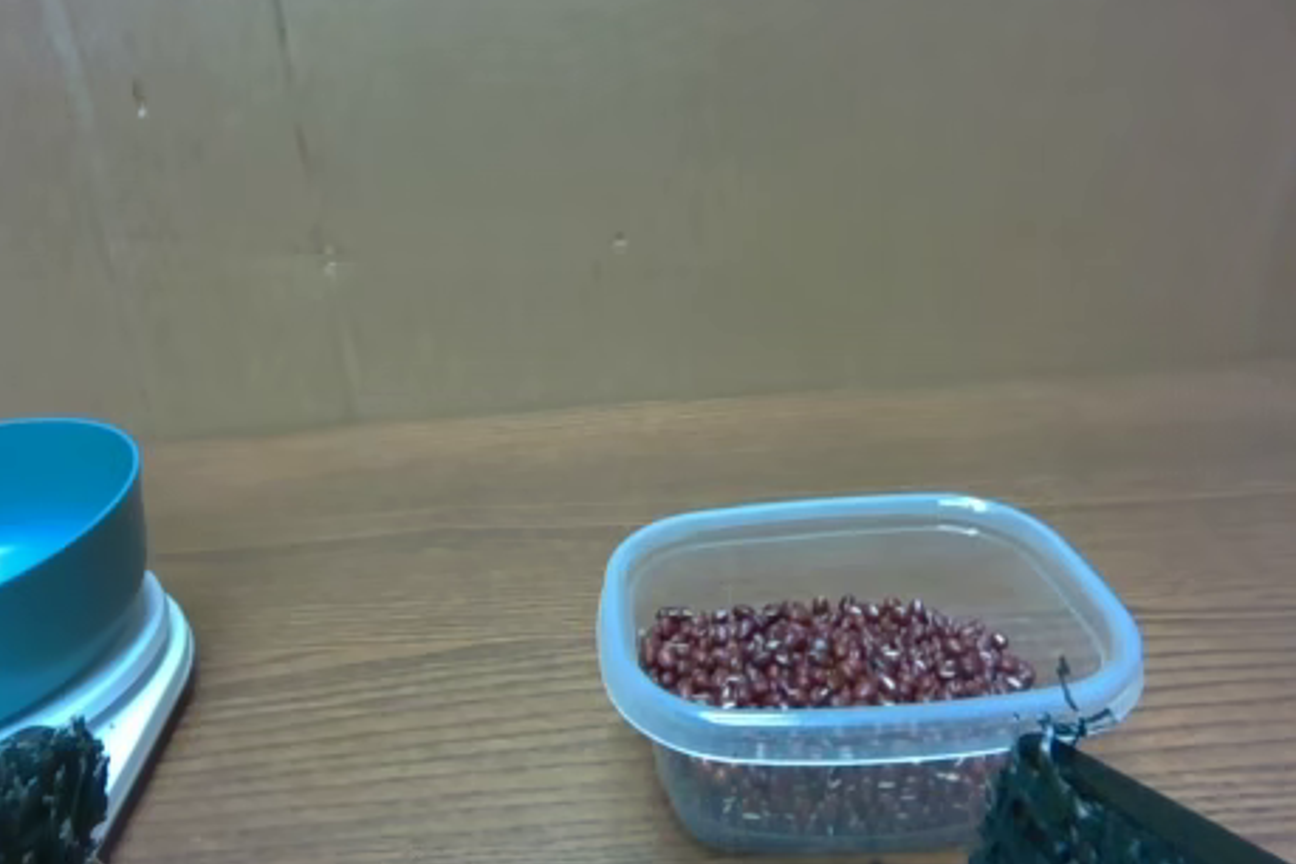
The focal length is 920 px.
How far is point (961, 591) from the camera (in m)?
0.342
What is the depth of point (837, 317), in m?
0.608
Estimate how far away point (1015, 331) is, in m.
0.609
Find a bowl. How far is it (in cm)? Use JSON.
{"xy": [797, 780], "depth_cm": 26.4}
